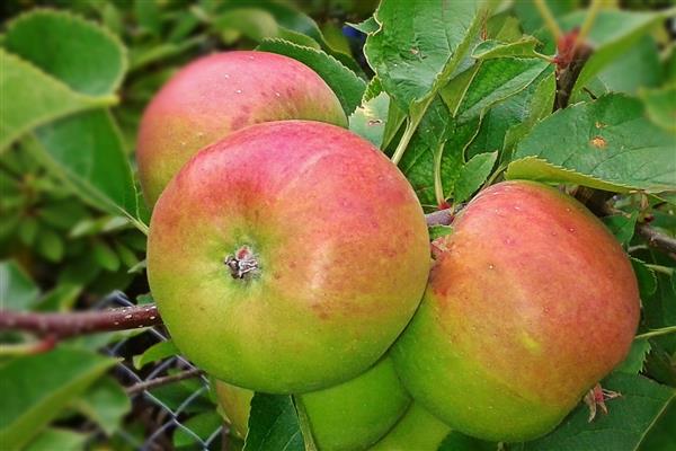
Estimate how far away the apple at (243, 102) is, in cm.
58.6
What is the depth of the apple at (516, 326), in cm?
56.2
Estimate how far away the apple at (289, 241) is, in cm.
54.2
